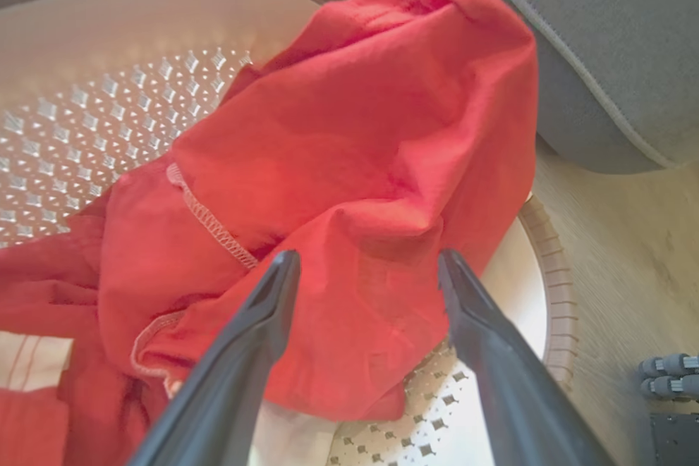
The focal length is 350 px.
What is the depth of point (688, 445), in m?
0.305
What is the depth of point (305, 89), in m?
0.143
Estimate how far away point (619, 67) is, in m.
0.293
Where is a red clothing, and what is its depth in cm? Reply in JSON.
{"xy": [355, 162], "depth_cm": 15.7}
